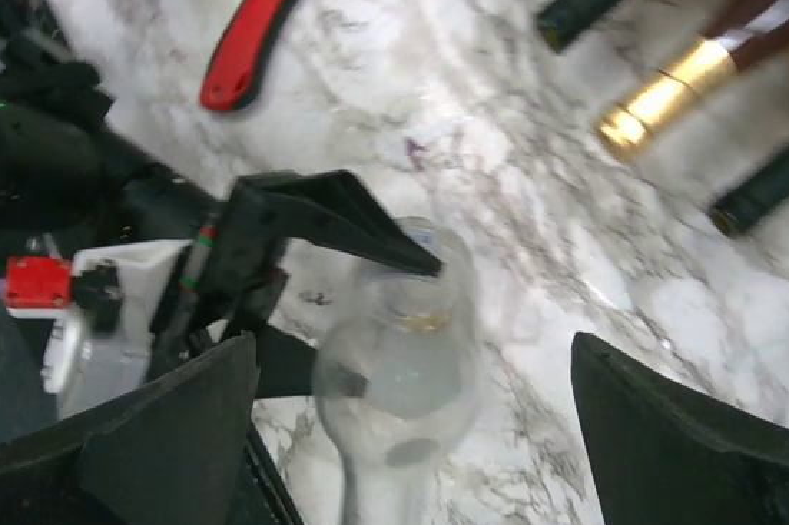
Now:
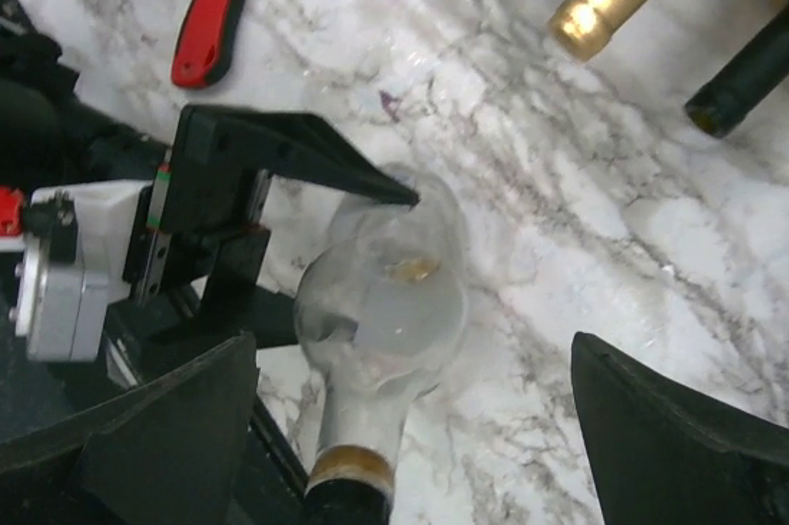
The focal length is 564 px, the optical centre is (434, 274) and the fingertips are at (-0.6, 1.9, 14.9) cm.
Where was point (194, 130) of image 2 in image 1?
[241, 204]
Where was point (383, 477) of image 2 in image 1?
out of view
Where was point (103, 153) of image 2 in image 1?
[138, 196]
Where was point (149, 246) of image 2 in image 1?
[179, 300]
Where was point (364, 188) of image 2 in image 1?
[392, 258]
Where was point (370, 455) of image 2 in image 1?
out of view
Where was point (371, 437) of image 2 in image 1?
out of view
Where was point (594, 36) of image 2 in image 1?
[637, 144]
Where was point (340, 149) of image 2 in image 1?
[371, 211]
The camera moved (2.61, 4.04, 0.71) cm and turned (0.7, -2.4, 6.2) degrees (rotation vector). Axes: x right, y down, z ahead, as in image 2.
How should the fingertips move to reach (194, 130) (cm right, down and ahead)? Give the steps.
Match in image 1: (241, 204)
Lens distortion: small
With the camera's turn undone = (241, 204) rotated by (-0.7, 2.4, -6.2) degrees = (261, 232)
Shift in y = 232 - 130 = 102 px
Pixels from centre = 232 - 274 = -42 px
Depth = (focal length * move down - pixels from centre * move ahead) / shift = (564 * 4.04 - (-42) * 0.71) / 102 = (2278.56 - (-29.82)) / 102 = 2308.38 / 102 = 22.6 cm
Right of the camera = (x - centre x) * depth / focal length = (194 - 434) * 22.6 / 564 = -9.6 cm
Down from the camera = (y - centre y) * depth / focal length = (130 - 274) * 22.6 / 564 = -5.8 cm
Offset = (right, down, depth) - fingertips = (-9.6, -5.8, 22.6) - (-0.6, 1.9, 14.9) = (-9.0, -7.7, 7.7) cm
Between the fingers? no
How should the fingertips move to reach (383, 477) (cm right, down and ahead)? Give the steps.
Match in image 1: out of view, so can't triangulate
Depth ~ 18.1 cm
Right of the camera = (x - centre x) * depth / focal length = (383 - 434) * 18.1 / 564 = -1.6 cm
Down from the camera = (y - centre y) * depth / focal length = (477 - 274) * 18.1 / 564 = 6.5 cm
Offset = (right, down, depth) - fingertips = (-1.6, 6.5, 18.1) - (-0.6, 1.9, 14.9) = (-1.0, 4.6, 3.2) cm
Between the fingers? no
